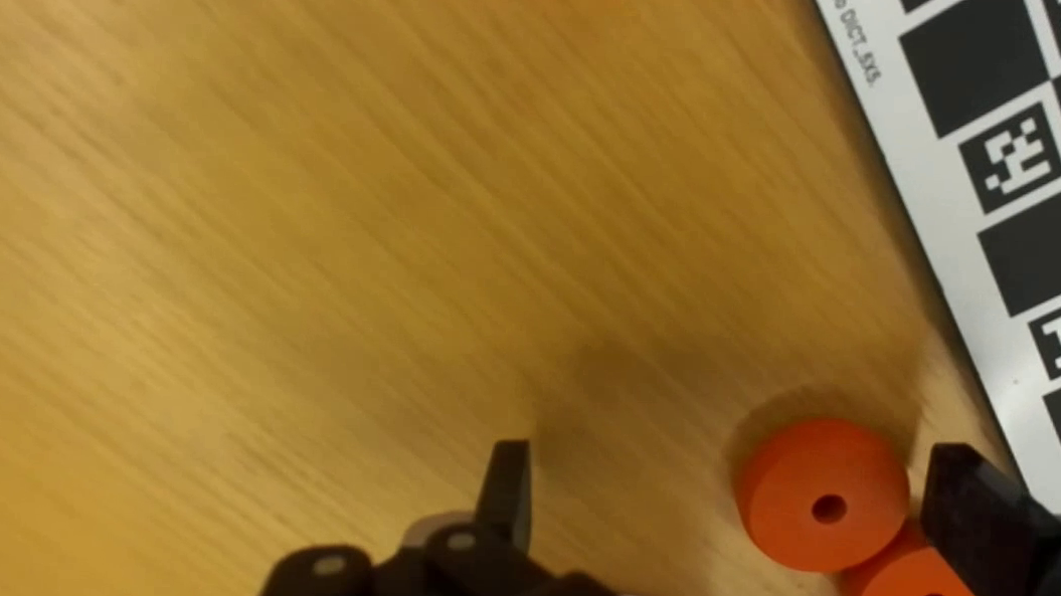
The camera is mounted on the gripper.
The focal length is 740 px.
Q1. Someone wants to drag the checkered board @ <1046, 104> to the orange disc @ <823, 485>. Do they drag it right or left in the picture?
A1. left

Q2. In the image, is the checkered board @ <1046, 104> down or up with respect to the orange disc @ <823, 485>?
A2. up

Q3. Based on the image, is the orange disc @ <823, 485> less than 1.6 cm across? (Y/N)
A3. N

